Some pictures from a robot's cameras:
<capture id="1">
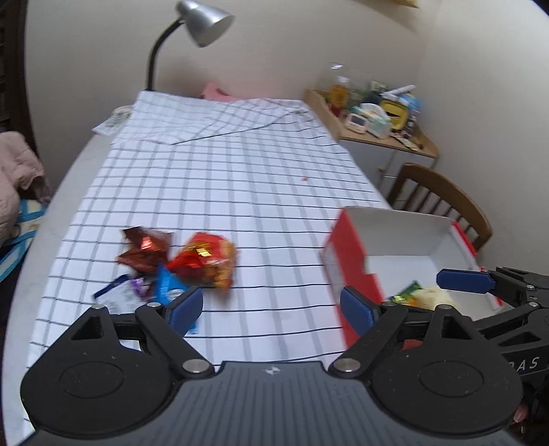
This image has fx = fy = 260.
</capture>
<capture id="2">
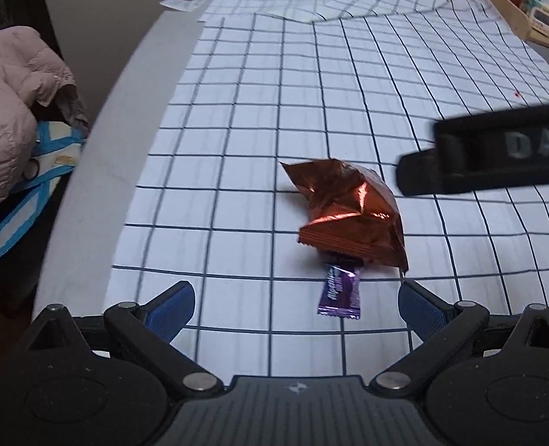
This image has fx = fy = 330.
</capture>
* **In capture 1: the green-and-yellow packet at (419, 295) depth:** 14.6 inches
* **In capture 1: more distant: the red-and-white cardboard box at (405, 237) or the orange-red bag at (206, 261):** the red-and-white cardboard box
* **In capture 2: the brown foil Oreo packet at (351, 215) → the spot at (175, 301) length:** 4.8 inches
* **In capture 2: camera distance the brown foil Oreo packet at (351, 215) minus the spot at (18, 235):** -14.7 inches
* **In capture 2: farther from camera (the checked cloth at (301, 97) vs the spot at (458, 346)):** the checked cloth at (301, 97)
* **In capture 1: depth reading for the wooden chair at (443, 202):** 35.1 inches
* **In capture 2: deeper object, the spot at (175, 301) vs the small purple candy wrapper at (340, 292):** the small purple candy wrapper at (340, 292)
